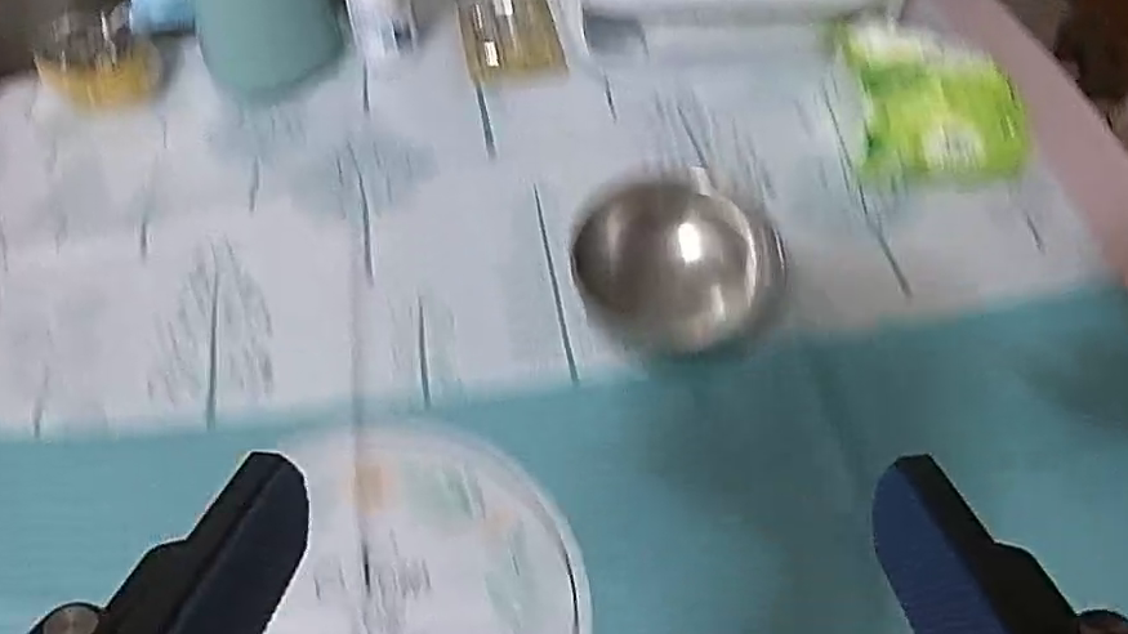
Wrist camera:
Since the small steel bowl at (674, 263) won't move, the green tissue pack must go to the left in the image to meet it.
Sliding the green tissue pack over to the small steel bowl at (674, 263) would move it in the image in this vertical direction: down.
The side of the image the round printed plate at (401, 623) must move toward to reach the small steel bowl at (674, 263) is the right.
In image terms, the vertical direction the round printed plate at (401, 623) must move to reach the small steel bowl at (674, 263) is up.
